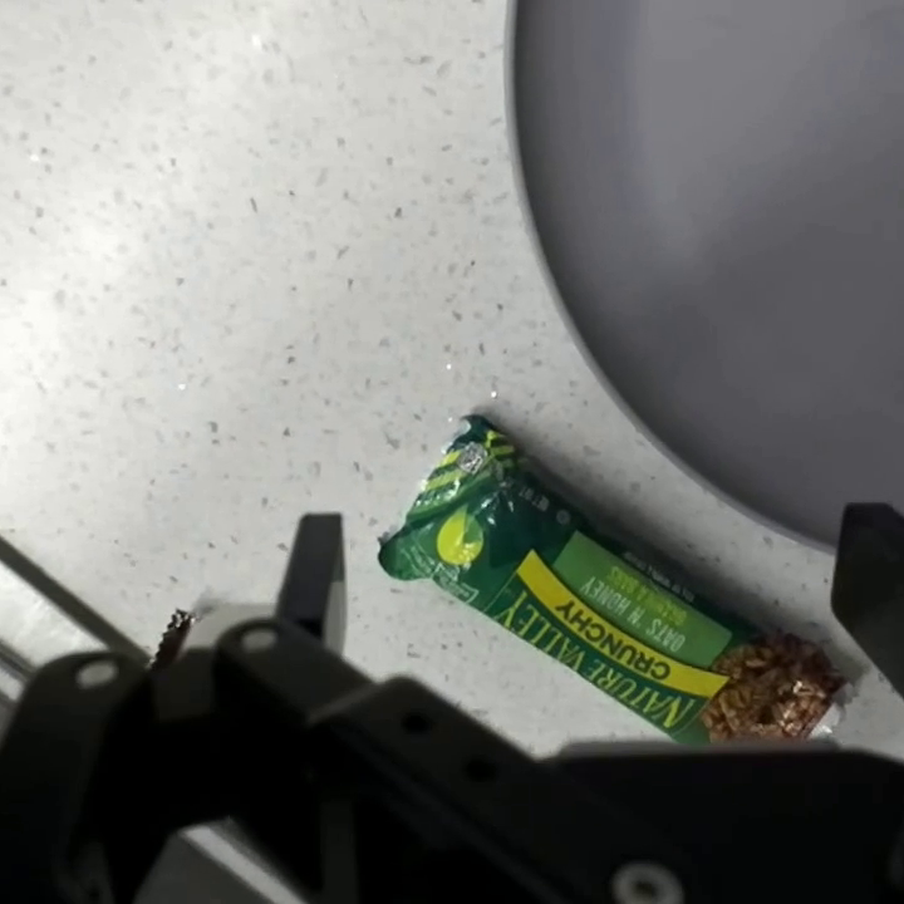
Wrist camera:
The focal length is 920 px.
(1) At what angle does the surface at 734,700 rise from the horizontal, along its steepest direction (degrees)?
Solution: 9
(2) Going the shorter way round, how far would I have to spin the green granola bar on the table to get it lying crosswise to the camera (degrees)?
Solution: 34
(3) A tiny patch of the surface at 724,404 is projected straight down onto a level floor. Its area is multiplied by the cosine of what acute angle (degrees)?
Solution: 20
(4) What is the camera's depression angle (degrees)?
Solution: 73
